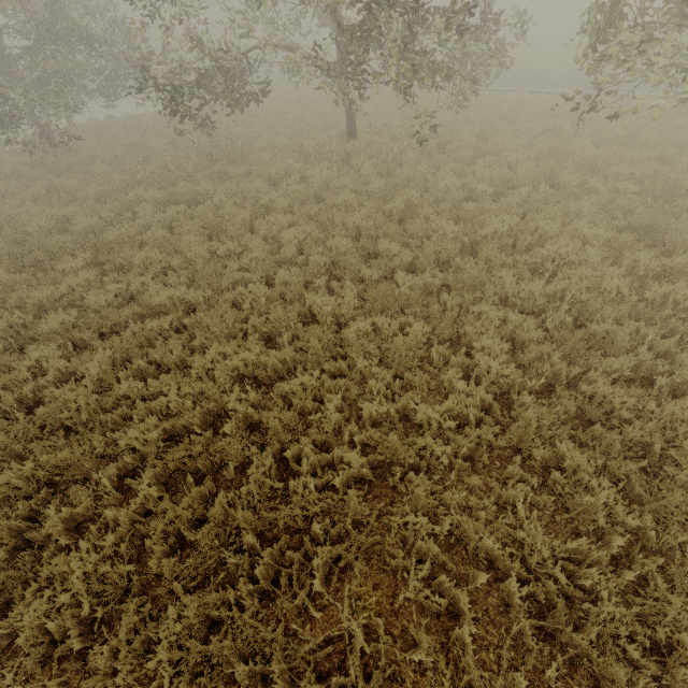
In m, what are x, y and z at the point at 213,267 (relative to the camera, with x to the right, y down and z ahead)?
(-2.70, -1.59, 7.12)

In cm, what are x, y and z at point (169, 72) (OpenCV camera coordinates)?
(-577, -896, 1136)

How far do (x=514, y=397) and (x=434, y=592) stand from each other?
8.61ft

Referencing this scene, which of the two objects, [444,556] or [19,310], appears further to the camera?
[19,310]

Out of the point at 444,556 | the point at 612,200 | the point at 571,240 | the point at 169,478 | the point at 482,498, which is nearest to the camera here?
the point at 444,556

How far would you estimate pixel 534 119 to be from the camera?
13992 millimetres

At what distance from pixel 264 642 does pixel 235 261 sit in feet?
23.4

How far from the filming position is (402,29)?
685 centimetres

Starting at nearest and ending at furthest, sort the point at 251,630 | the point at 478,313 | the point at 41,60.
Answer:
the point at 251,630 → the point at 478,313 → the point at 41,60

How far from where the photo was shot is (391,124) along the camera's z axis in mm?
15781

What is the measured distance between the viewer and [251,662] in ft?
9.46

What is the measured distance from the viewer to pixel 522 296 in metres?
5.94

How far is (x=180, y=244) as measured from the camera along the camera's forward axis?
7953 millimetres

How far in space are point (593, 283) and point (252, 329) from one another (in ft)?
19.7

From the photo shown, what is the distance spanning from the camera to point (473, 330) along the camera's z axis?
17.9 feet

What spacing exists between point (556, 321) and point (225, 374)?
16.5 ft

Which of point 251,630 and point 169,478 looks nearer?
point 251,630

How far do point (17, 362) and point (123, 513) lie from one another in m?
4.02

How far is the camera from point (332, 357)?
230 inches

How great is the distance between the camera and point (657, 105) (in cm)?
650

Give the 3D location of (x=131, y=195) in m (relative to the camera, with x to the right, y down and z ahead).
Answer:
(-6.93, -4.86, 11.23)

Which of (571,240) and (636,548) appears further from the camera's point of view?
(571,240)

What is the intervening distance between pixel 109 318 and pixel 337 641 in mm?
6637
